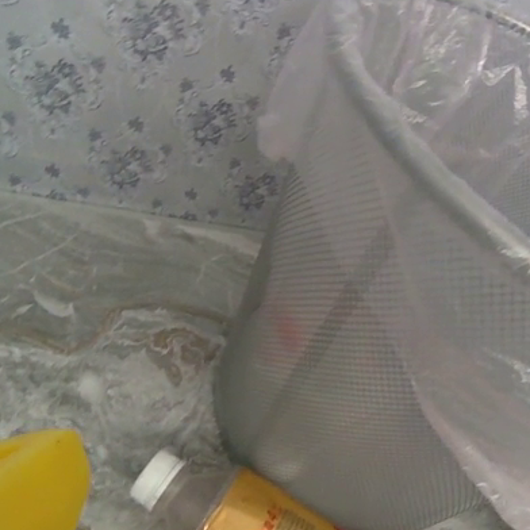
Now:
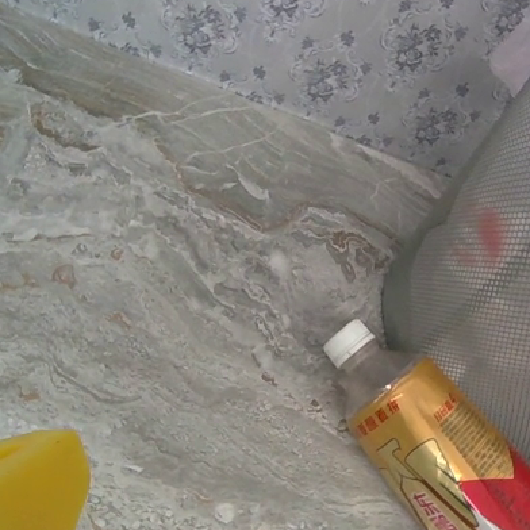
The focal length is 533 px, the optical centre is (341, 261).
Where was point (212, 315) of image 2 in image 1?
hidden
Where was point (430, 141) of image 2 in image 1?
[256, 205]
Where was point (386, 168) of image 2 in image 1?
[211, 244]
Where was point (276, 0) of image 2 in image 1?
[45, 99]
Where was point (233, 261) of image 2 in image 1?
[32, 399]
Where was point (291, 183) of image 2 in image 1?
[100, 288]
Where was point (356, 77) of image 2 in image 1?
[159, 159]
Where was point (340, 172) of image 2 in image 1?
[158, 262]
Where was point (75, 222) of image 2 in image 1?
out of view
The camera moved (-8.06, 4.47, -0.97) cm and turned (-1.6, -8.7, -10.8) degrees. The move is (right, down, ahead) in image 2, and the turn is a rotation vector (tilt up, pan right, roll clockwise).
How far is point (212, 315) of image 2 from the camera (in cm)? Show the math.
In image 1: hidden, so can't triangulate
Depth by eye ≈ 34.5 cm
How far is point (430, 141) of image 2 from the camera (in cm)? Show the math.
In image 1: (256, 205)
Lens distortion: small
Corrected for the turn = (256, 205) rotated by (1.6, 8.7, 10.8) degrees = (350, 183)
Disparity in x = 350 - 430 = -80 px
Pixels from centre = 350 - 341 = 9 px
Depth = (focal length × move right - pixels from centre × move ahead) / disparity = (533 × (-8.06) - 9 × (-0.97)) / (-80) = (-4295.98 - (-8.73)) / (-80) = -4287.25 / (-80) = 53.6 cm
